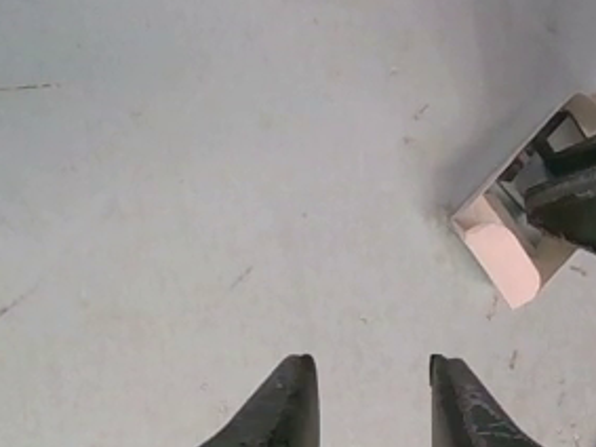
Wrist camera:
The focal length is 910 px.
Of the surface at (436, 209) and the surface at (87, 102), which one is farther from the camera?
surface at (436, 209)
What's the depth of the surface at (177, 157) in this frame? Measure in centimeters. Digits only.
22.7
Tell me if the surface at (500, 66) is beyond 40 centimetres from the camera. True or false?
False
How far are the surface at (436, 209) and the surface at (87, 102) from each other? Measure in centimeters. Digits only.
10.1
